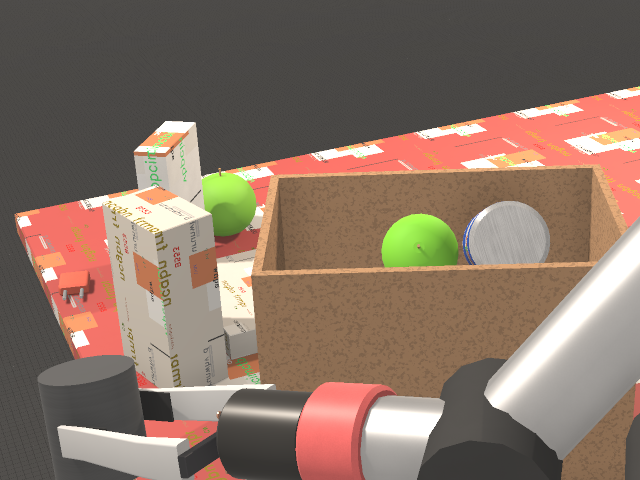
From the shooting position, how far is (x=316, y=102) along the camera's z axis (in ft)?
12.49

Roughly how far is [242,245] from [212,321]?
318mm

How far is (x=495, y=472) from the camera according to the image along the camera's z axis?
62.9 centimetres

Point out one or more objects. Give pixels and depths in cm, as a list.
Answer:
- can (506, 235): 96.7 cm
- mug (92, 405): 79.2 cm

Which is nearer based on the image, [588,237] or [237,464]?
[237,464]

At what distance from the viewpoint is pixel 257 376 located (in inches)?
47.13

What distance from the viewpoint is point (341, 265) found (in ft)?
3.70

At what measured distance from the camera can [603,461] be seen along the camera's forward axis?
98.1 centimetres

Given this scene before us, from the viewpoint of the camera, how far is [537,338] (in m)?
0.65

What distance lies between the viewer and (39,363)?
244.4 cm

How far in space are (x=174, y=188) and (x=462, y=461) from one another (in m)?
0.77

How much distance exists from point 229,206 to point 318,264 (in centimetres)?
34.7

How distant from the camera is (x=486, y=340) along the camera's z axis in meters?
0.94

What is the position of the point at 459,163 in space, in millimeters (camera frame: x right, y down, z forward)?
(196, -108, 1671)

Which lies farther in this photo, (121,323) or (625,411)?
(121,323)

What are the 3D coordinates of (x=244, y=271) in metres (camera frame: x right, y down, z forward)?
(-0.085, 0.036, 1.342)

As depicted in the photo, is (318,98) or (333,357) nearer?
(333,357)

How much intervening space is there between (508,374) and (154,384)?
605 millimetres
